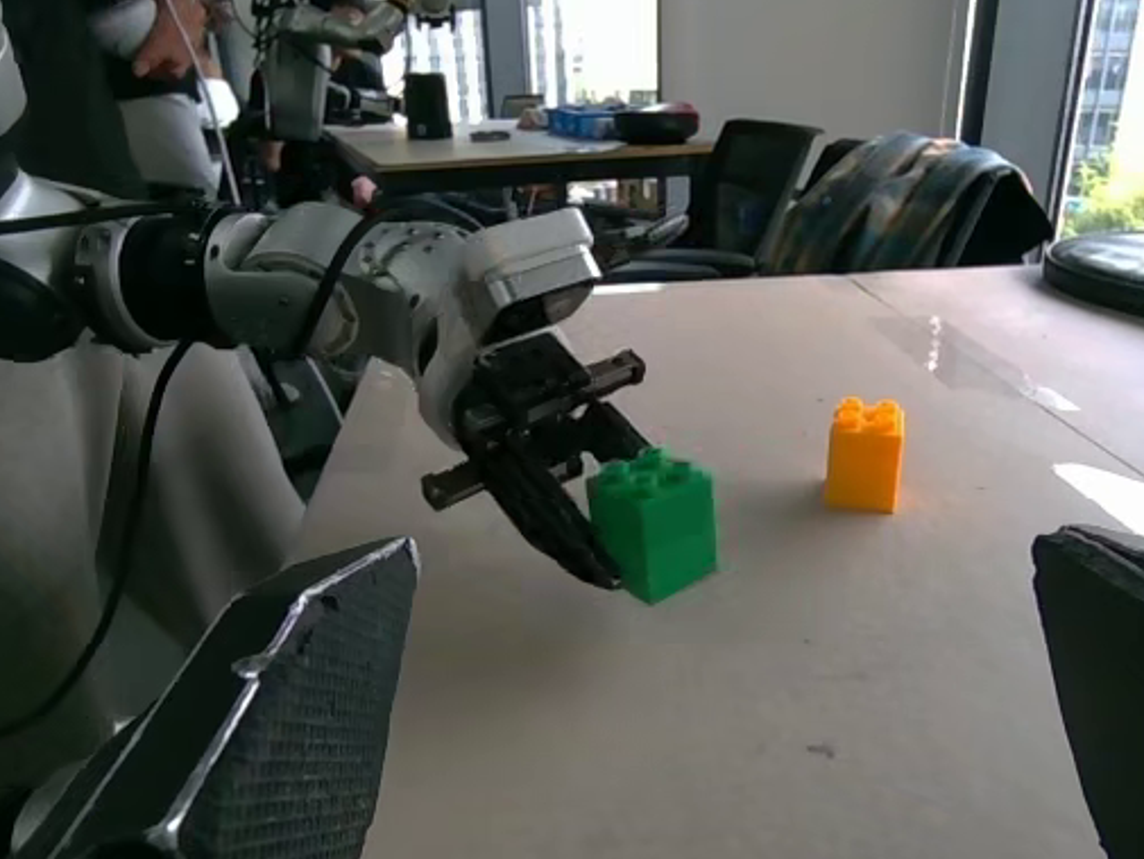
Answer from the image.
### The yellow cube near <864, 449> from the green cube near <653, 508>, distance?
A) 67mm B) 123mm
B

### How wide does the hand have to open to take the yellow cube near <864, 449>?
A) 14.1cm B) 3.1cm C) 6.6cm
B

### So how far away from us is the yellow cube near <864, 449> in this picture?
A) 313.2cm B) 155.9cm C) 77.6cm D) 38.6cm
D

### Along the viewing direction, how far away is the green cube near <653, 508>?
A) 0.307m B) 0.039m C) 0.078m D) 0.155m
A

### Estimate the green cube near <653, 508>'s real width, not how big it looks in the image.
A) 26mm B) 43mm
B

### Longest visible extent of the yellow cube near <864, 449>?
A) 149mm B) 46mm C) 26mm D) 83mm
B

